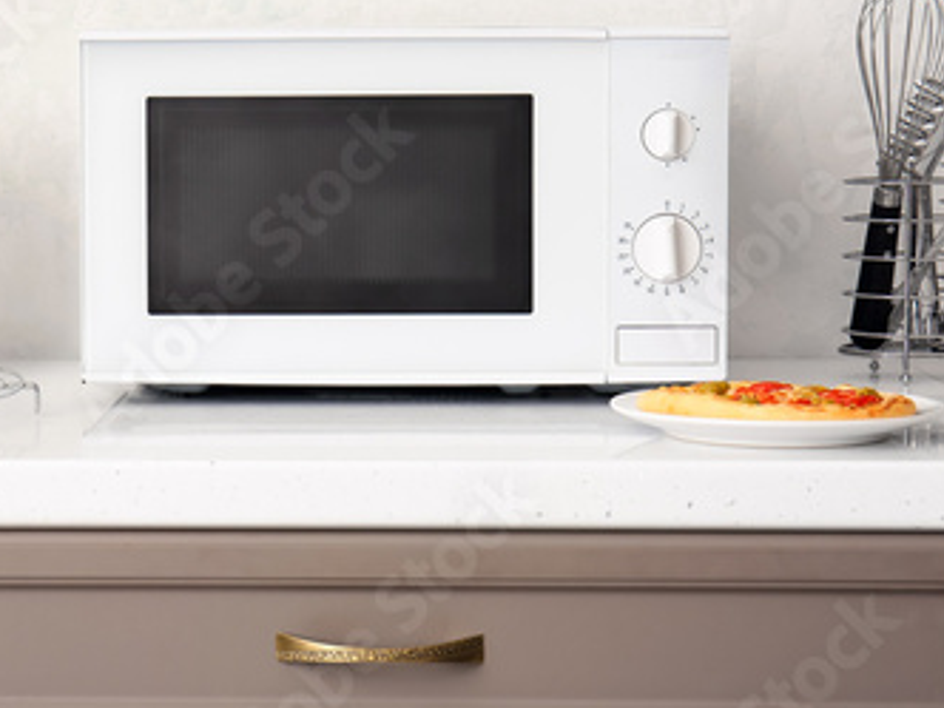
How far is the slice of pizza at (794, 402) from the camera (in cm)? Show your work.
Edge pixels: (636, 400), (913, 400)
Physical size ≈ 17.5 cm
Size in pixels = 913 - 636 = 277 px
Focal length ≈ 1540 px
Depth = focal length × physical size / size in pixels = 1540 × 17.5 / 277 = 97.3 cm
